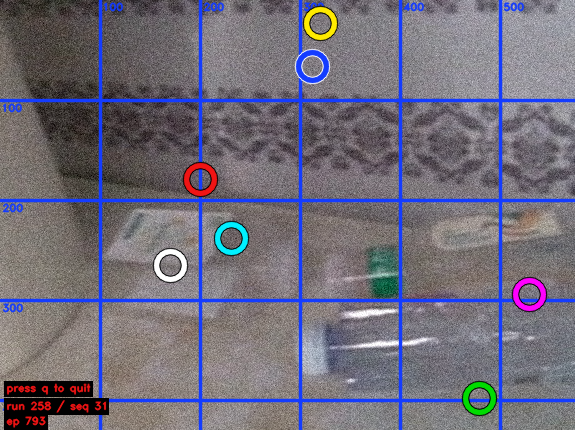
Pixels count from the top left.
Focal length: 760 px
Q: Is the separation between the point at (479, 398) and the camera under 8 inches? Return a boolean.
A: False
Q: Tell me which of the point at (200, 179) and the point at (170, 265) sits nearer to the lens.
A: The point at (170, 265).
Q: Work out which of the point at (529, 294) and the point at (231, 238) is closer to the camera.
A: The point at (529, 294).
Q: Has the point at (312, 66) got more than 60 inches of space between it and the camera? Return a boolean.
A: False
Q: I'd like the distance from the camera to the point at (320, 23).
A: 21.6 inches.
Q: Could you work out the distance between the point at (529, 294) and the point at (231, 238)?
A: 8.2 inches.
